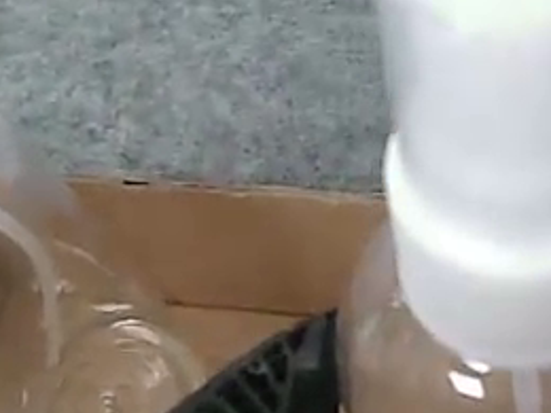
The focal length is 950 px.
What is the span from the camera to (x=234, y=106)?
337mm

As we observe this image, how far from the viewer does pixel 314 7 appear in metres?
0.352

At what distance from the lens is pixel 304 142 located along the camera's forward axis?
1.068ft

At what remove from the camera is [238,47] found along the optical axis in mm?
349

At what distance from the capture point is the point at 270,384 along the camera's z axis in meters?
0.112

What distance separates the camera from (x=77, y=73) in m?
0.358

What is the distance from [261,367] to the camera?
0.114 metres

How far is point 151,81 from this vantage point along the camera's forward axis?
1.148 ft
